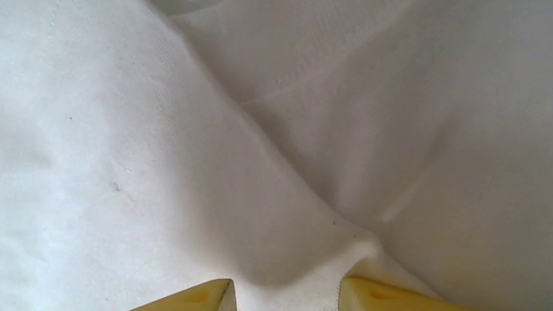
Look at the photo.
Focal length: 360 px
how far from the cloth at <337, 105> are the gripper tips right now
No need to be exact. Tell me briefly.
Distance from the claw tips to the cloth at <337, 105> is estimated at 0.05 m.
